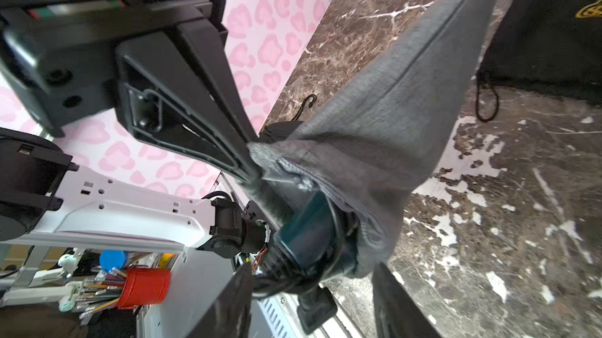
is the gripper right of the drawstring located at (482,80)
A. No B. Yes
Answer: A. No
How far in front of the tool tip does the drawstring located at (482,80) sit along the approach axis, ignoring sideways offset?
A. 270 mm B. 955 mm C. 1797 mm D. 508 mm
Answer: A. 270 mm
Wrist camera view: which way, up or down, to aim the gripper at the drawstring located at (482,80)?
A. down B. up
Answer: B. up
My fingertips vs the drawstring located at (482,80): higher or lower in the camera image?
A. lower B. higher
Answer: A. lower
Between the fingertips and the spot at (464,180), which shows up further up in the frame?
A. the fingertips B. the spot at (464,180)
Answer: B. the spot at (464,180)
